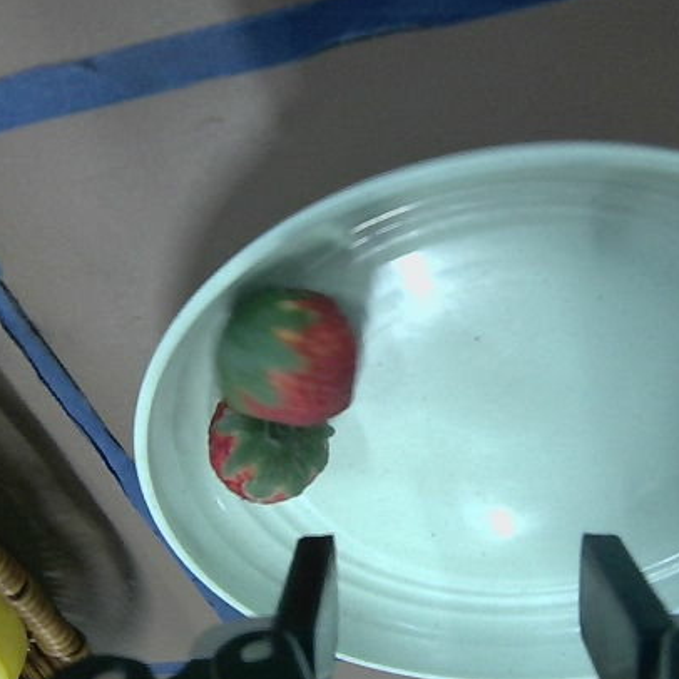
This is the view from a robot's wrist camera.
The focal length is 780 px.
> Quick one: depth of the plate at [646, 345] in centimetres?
18.6 centimeters.
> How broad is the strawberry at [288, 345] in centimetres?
3.1 centimeters.
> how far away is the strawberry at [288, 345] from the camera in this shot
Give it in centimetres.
16.9 centimeters.
